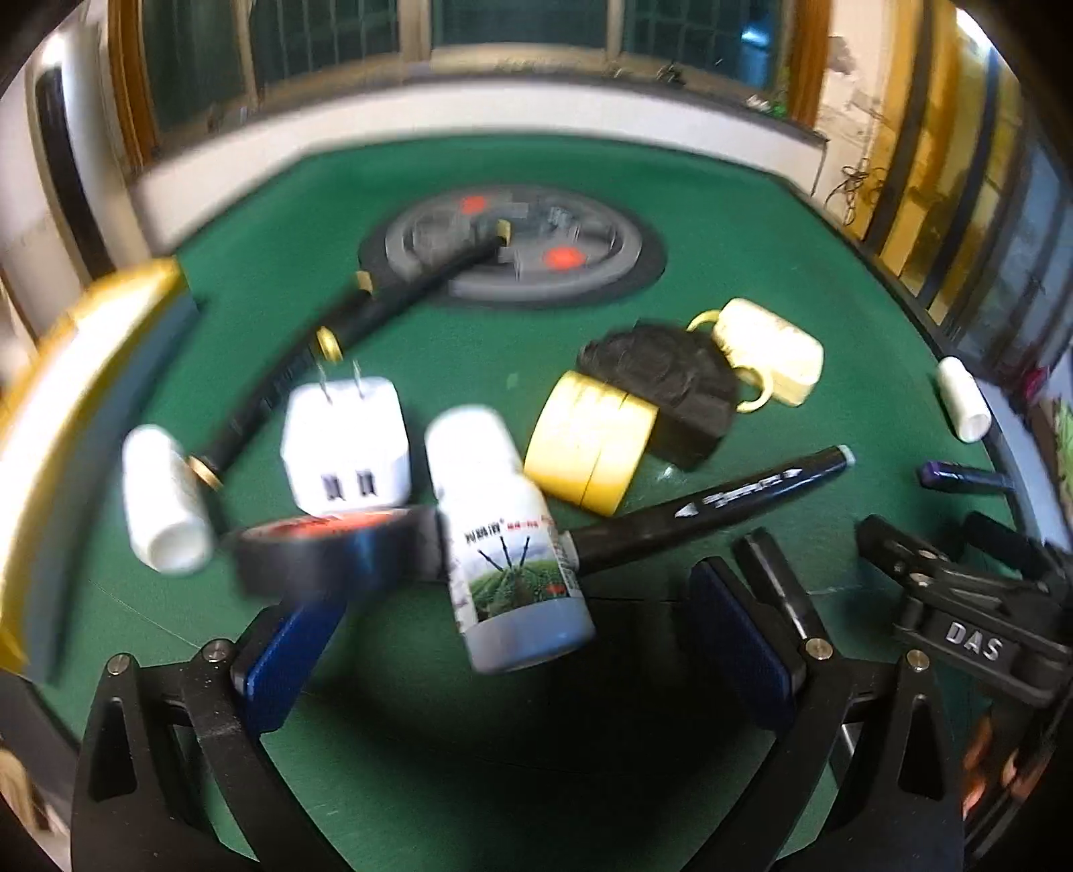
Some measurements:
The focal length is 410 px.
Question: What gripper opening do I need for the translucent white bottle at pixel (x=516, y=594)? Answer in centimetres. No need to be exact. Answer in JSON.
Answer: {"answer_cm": 3}

